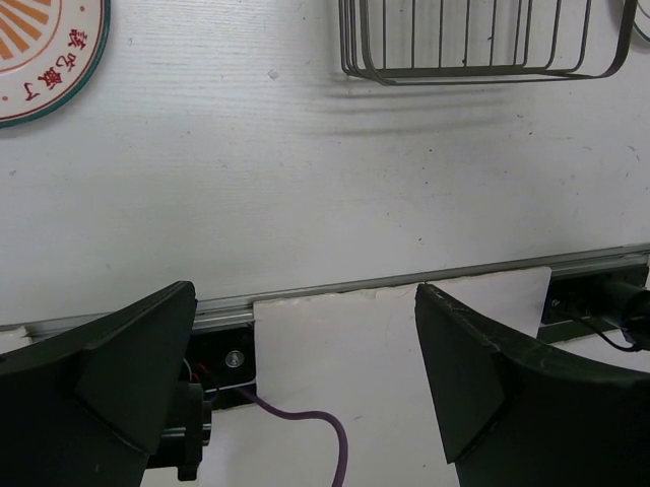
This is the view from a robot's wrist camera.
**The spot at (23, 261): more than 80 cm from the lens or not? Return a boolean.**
false

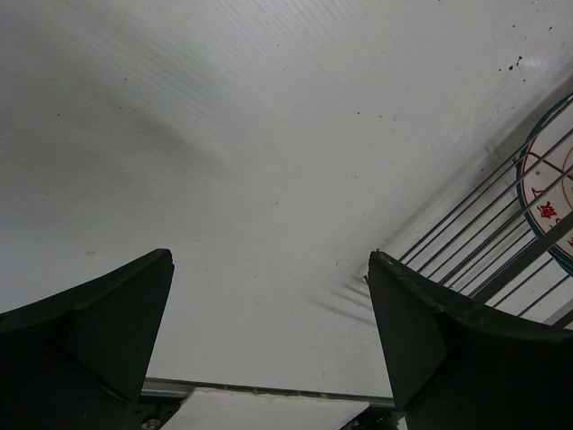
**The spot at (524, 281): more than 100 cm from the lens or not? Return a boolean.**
false

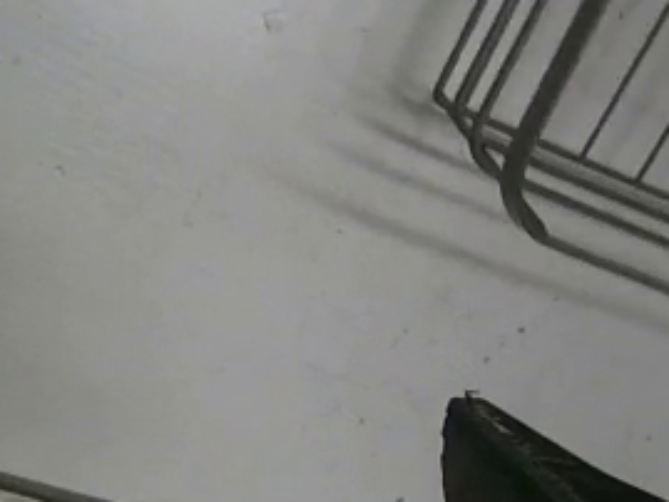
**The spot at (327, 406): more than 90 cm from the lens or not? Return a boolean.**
false

